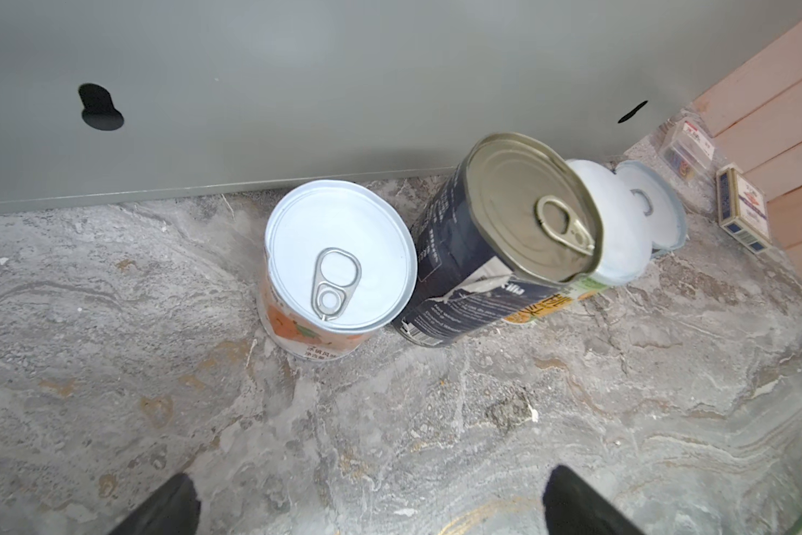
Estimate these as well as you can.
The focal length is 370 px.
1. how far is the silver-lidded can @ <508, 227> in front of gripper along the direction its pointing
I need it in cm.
8.6 centimeters.
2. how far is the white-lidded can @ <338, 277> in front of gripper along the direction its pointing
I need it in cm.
9.1 centimeters.
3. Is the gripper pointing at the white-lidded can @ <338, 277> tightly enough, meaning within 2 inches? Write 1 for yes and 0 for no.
1
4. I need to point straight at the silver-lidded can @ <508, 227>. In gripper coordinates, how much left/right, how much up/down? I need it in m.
Right: 0.060 meters; up: 0.037 meters.
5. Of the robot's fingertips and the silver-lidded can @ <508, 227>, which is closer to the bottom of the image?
The robot's fingertips.
